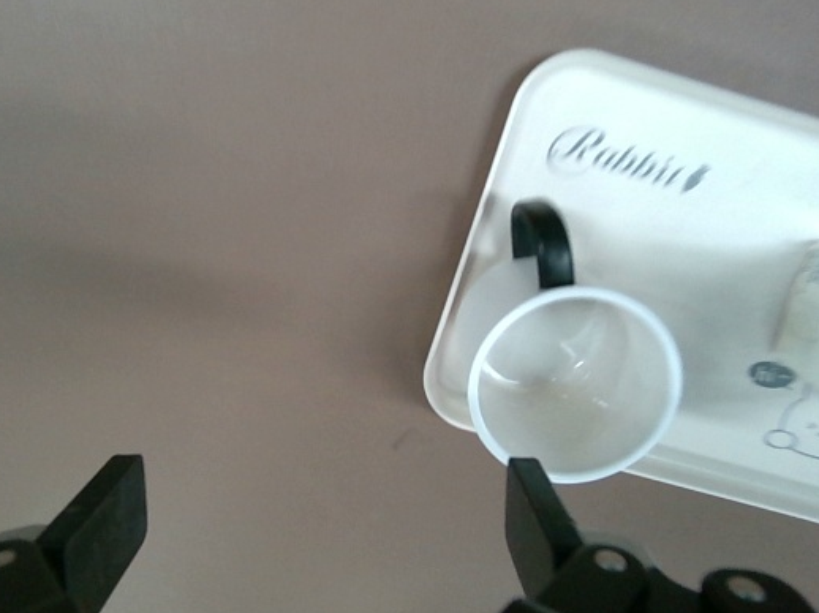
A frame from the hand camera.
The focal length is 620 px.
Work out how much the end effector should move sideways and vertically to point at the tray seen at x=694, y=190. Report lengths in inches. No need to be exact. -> right: 8, then up: 3
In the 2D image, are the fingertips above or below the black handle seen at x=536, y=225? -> below
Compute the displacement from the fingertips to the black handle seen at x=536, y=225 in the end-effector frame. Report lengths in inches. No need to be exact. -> right: 3, then up: 3, then forward: 5
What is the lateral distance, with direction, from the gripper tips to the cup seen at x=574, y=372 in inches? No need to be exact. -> right: 5
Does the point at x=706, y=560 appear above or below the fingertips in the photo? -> below
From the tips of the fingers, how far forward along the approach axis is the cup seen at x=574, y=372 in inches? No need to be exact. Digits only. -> 8
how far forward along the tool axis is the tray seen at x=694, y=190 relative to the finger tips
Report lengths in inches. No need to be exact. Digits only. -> 7
